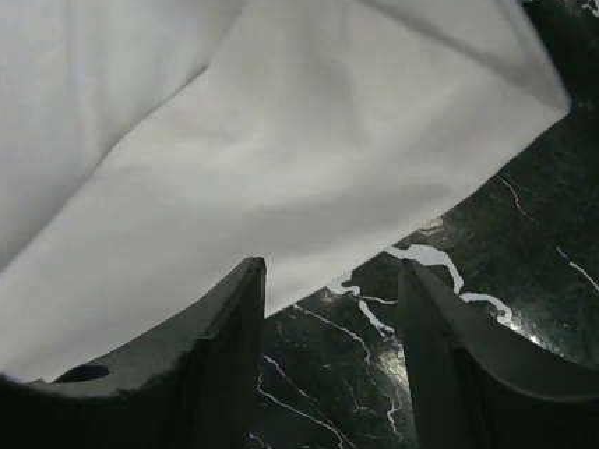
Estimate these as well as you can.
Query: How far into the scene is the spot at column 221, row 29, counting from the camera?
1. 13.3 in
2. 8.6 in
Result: 2
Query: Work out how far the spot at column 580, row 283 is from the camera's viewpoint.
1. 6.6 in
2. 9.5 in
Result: 2
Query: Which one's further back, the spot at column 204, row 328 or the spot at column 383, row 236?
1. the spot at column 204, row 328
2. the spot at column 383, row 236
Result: 2
